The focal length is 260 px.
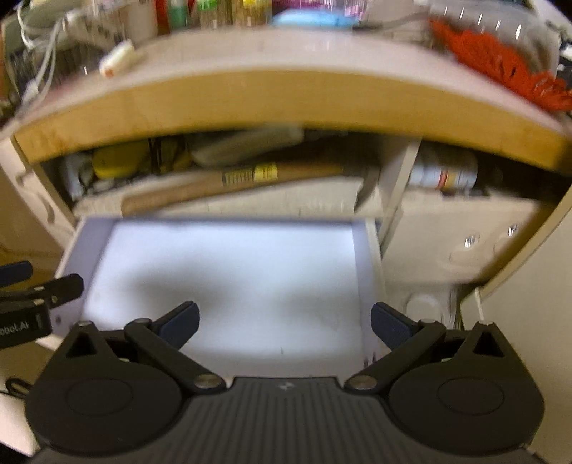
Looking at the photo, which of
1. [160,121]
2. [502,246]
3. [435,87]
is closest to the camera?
[435,87]

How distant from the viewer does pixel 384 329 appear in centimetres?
11.4

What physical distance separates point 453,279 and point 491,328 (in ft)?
1.14

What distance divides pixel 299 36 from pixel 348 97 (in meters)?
0.12

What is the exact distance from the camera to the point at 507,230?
0.26m

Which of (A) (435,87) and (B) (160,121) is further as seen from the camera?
(B) (160,121)

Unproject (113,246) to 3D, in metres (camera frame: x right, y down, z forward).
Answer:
(-0.281, 0.011, 0.375)

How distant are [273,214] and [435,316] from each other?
33.2 centimetres

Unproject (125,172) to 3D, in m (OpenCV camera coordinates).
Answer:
(-0.218, -0.093, 0.311)

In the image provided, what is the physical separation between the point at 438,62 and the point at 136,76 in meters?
0.27

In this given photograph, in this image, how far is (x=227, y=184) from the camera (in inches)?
11.51

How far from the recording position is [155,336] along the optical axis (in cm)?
7.5

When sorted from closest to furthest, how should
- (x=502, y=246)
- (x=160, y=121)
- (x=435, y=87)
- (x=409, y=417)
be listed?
(x=409, y=417), (x=435, y=87), (x=160, y=121), (x=502, y=246)

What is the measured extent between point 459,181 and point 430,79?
7.05 inches

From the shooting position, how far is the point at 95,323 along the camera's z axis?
29.8cm

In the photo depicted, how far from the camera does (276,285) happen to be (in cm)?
33.5

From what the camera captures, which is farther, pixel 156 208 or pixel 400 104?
pixel 156 208

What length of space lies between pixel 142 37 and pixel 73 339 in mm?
481

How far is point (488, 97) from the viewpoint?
0.485ft

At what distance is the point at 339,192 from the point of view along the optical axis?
1.021 feet

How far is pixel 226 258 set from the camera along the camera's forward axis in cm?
36.0

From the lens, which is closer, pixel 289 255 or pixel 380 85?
pixel 380 85

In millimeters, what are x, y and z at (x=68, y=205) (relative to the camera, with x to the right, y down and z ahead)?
(-332, -53, 309)
